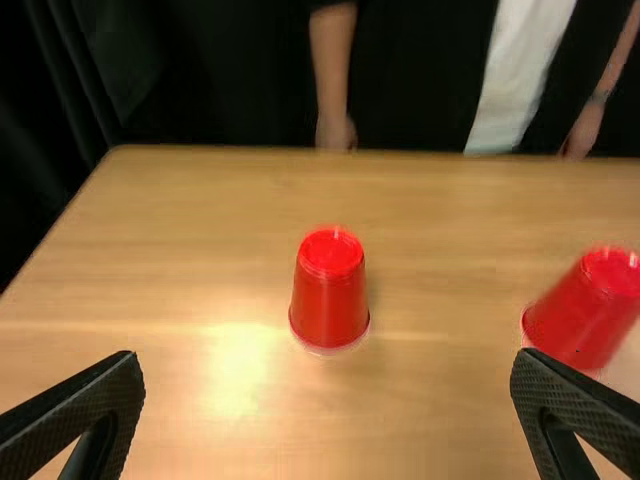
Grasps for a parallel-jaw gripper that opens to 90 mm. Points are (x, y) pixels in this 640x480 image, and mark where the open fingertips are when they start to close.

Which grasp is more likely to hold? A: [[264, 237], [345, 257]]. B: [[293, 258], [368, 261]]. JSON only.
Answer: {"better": "B", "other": "finger_hits_object"}

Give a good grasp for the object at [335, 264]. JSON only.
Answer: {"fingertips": [[283, 277], [374, 280]]}

